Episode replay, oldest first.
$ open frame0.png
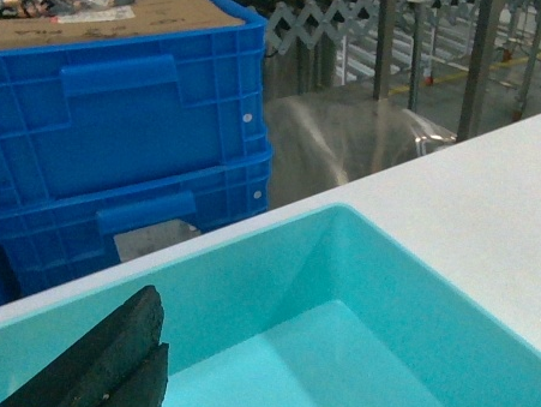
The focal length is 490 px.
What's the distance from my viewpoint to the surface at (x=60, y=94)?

I'd say 18.9 inches.

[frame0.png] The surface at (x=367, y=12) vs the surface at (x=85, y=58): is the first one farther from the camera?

Yes

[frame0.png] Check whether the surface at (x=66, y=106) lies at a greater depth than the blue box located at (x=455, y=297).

Yes

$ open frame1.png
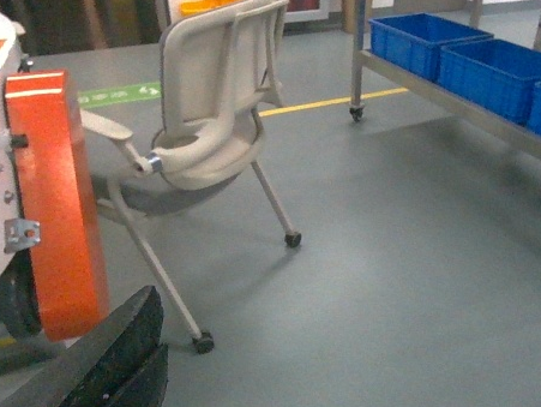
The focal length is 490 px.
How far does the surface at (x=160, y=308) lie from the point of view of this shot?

Roughly 4.3 inches from the viewpoint.

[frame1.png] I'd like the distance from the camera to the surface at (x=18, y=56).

About 35.3 inches from the camera.

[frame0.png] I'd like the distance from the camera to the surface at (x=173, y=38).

Close to 19.3 inches.

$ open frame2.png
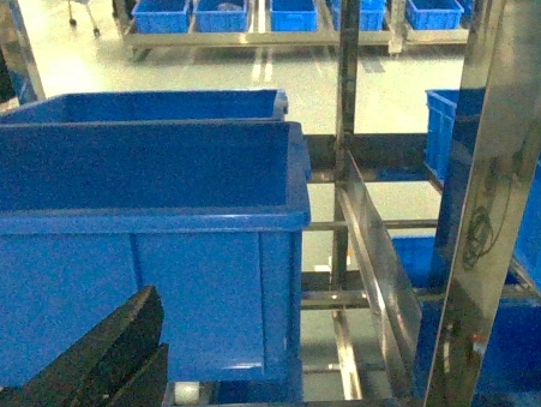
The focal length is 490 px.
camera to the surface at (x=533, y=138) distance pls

Roughly 9.5 inches from the viewpoint.

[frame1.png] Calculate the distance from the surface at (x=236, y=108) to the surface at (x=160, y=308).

42.3 inches or so.

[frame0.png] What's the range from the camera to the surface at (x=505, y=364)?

Looks like 11.0 inches.

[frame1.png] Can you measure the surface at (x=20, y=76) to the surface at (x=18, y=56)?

Roughly 4.4 inches in a straight line.

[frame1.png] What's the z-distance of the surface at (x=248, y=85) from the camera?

About 46.6 inches.

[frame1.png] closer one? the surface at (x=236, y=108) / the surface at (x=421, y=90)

The surface at (x=236, y=108), I think.

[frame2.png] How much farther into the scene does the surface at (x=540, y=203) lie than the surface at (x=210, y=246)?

The surface at (x=540, y=203) is 5.0 inches farther back.

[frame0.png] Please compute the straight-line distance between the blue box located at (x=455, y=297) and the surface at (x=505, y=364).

I get 1.9 inches.

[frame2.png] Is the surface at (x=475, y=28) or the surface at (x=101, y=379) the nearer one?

the surface at (x=101, y=379)

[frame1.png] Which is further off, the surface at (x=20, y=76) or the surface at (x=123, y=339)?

The surface at (x=20, y=76), I'd say.

